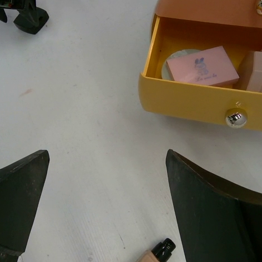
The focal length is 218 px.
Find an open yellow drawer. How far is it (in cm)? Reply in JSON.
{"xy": [188, 104], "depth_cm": 25.2}
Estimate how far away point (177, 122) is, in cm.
39.2
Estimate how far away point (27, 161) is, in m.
0.120
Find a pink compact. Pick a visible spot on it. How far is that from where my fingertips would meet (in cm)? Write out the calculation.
Where the fingertips would meet: at (106, 156), depth ~ 14.9 cm
Pink compact: at (199, 64), depth ~ 26.7 cm
Ahead = object depth - fingertip depth = 26.7 - 14.9 = 11.8 cm
Right of the fingertips ~ 10.9 cm
Down from the fingertips ~ -10.0 cm
Total distance = sqrt(ahead**2 + right**2 + down**2) = sqrt(11.8**2 + 10.9**2 + (-10.0)**2) = 18.9 cm
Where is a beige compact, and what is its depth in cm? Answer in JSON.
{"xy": [257, 70], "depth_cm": 22.8}
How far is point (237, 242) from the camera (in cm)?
6.5
